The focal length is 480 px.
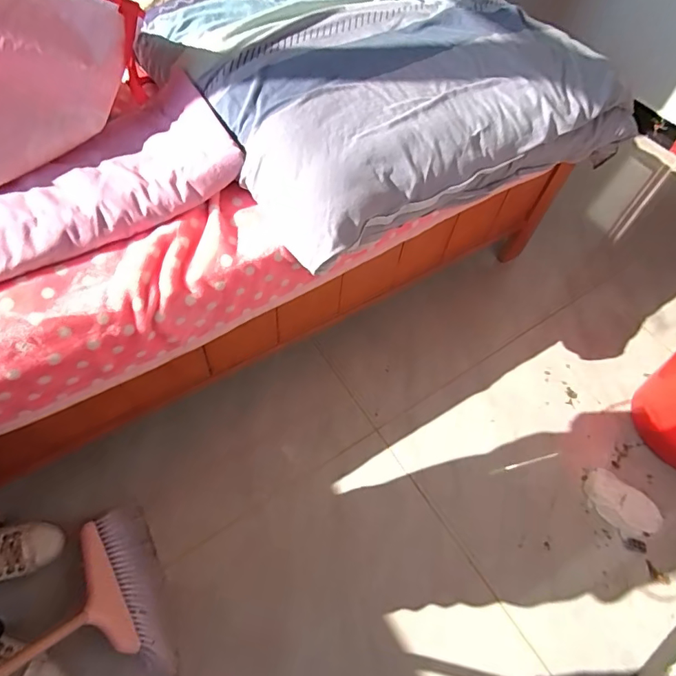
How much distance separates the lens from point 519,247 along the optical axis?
1.320 m

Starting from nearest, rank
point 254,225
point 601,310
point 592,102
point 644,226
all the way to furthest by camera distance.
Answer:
point 254,225, point 592,102, point 601,310, point 644,226

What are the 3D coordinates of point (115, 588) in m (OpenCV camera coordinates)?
(-0.386, 0.424, 0.874)

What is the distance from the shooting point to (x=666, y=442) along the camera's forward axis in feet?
3.477

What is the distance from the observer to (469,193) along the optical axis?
856 millimetres

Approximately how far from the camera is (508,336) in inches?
48.59

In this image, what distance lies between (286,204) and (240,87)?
0.691ft

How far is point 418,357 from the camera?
1.165 m

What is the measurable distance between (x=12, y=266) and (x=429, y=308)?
2.960 feet

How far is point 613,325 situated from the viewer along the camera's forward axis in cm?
127.6

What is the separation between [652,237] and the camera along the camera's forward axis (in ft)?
5.697

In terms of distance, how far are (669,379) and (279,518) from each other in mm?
874

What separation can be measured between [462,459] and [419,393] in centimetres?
16.6

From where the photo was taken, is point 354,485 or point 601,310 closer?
point 354,485

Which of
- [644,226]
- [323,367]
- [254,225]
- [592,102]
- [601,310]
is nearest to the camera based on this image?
[254,225]

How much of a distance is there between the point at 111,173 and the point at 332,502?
2.442 feet

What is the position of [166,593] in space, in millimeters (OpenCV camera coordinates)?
(-308, 445, 905)

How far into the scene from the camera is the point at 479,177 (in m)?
0.823

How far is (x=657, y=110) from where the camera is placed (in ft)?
5.237

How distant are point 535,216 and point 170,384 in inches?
36.94

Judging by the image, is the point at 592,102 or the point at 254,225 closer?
the point at 254,225

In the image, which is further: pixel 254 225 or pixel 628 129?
pixel 628 129

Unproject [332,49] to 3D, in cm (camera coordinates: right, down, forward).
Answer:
(-1.0, -51.8, 79.6)
